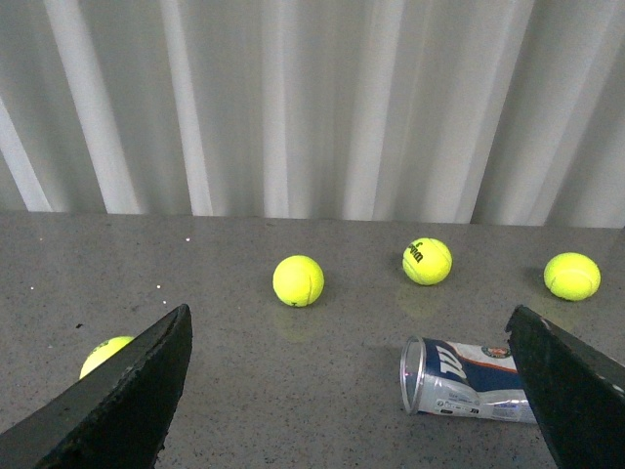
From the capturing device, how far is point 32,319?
478mm

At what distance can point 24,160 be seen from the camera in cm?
65.4

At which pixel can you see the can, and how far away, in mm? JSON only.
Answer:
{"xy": [469, 378], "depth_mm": 368}

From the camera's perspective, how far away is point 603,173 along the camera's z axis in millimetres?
707

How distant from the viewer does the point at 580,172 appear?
71.4 centimetres

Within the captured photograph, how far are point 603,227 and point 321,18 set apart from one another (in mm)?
674

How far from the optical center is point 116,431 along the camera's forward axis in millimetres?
68

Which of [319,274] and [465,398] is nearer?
[465,398]

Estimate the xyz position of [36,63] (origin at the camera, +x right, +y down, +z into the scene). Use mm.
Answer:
(-429, -276, 601)

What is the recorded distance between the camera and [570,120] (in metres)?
0.629

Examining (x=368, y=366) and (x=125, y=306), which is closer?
(x=368, y=366)

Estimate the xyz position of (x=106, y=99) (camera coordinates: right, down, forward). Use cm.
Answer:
(-32.3, -22.2, 60.8)

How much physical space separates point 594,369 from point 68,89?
29.63 inches

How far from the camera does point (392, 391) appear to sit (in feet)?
1.362

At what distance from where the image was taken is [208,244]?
64.1cm

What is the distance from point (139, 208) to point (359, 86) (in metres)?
0.452

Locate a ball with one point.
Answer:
(105, 355)

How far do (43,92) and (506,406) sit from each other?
0.783 meters
